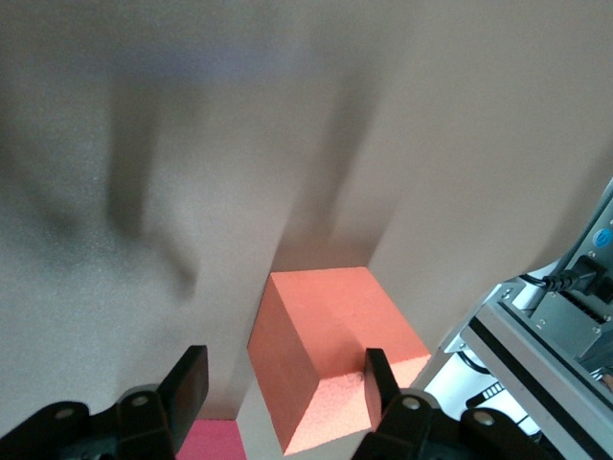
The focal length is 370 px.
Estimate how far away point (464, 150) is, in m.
0.188
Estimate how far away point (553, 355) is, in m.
0.262
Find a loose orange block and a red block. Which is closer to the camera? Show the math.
Loose orange block: at (335, 334), depth ≈ 16.2 cm
Red block: at (206, 441), depth ≈ 22.9 cm
Depths: 16.2 < 22.9
Closer: loose orange block
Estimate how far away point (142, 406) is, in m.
0.108
